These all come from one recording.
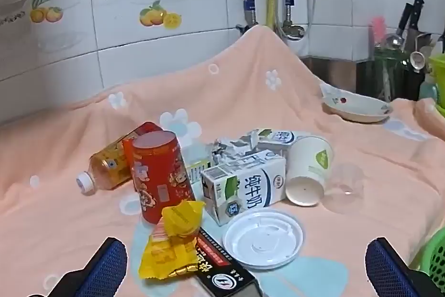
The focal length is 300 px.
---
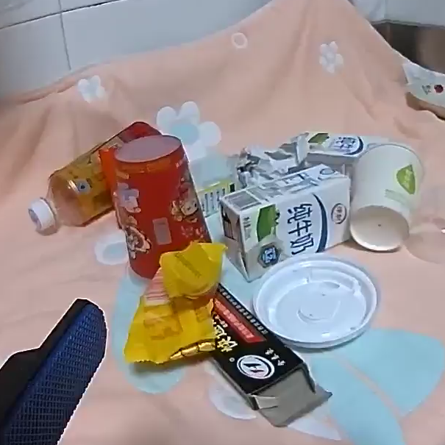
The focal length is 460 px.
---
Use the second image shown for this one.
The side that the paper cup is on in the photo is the right.
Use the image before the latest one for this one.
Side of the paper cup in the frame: right.
